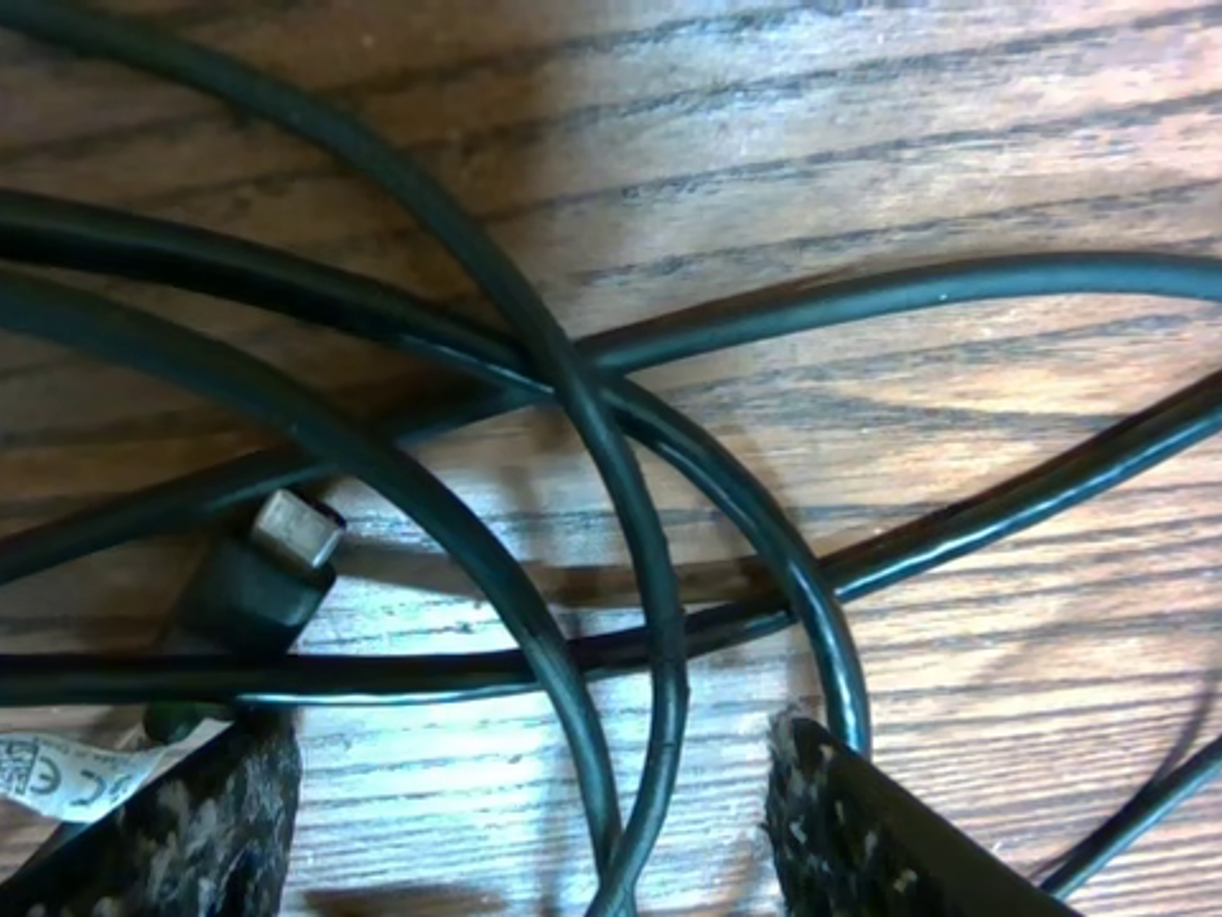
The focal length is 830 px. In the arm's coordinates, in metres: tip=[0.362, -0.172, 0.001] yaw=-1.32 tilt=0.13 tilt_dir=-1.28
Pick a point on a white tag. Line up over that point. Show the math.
White tag: pixel (59, 775)
Where the gripper would land: (527, 701)
Gap right in the image: about -0.050 m
Gap up in the image: about 0.006 m, ignoring height (the point only appears below the landing spot because of the viewpoint)
Image right, in the arm's axes = (cos(yaw), sin(yaw)) = (cos(-1.32), sin(-1.32)) = (0.248, -0.969)
Image up, in the arm's axes = (-sin(yaw), cos(yaw)) = (0.969, 0.248)
Move = gap right * image right + gap up * image up = -0.050 * (0.248, -0.969) + 0.006 * (0.969, 0.248) = (-0.007, 0.050) m
Goal = tip + move = (0.362, -0.172) + (-0.007, 0.050) = (0.355, -0.122) m
Length of the move = sqrt((-0.007)^2 + 0.050^2) = 0.050 m
Lined up to begin with (within 0.02 m)? 0.050 >= 0.02, so no
